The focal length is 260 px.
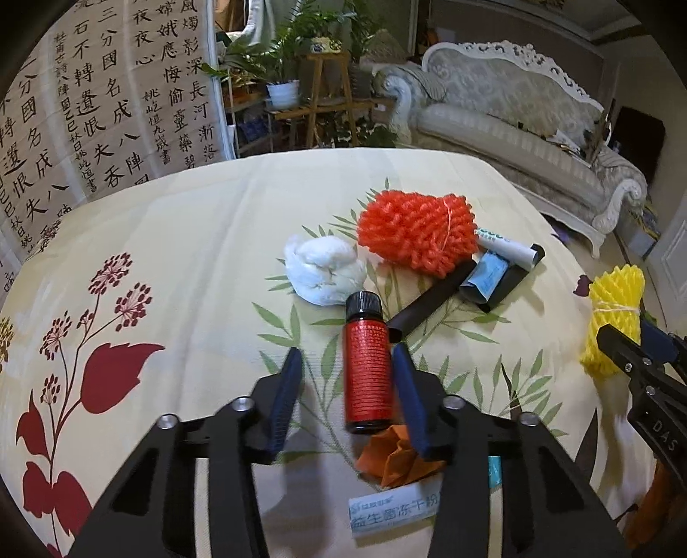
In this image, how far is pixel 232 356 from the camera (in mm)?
132

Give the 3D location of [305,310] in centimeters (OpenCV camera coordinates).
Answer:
(-2.4, 1.3, 15.2)

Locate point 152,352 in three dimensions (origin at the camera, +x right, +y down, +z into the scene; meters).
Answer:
(-0.121, 0.040, 0.127)

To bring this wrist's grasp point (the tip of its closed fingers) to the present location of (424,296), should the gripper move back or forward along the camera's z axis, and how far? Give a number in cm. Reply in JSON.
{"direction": "forward", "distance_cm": 2.1}

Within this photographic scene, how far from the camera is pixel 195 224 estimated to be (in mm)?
208

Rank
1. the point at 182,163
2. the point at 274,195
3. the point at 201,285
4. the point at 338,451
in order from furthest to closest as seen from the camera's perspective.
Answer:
the point at 182,163 → the point at 274,195 → the point at 201,285 → the point at 338,451

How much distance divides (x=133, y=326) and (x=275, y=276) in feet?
0.366

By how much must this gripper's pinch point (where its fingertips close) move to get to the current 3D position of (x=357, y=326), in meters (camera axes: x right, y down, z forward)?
(0.005, -0.017, -0.005)

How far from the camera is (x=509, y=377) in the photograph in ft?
0.409

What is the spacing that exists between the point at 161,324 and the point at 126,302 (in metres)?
0.050

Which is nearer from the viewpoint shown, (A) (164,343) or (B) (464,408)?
(B) (464,408)

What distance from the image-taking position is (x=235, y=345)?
136 millimetres

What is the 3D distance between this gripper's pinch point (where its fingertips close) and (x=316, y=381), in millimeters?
20

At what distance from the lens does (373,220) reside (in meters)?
0.144

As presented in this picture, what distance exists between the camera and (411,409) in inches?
3.19

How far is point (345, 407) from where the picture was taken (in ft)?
0.352

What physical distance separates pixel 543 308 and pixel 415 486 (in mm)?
151

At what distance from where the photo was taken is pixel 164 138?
0.650m

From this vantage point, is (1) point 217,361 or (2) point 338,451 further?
(1) point 217,361

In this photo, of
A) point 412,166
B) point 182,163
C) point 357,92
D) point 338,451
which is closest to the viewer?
point 338,451

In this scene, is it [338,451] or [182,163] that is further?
[182,163]

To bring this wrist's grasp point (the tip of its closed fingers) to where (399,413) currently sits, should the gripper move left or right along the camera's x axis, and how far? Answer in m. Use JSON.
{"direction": "right", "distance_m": 0.023}

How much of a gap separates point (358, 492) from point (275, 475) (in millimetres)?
38

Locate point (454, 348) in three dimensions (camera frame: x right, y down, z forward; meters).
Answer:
(0.061, 0.034, 0.137)

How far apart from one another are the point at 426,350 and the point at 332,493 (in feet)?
0.290

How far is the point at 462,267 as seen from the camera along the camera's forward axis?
0.533 feet

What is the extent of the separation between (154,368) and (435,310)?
0.173 metres
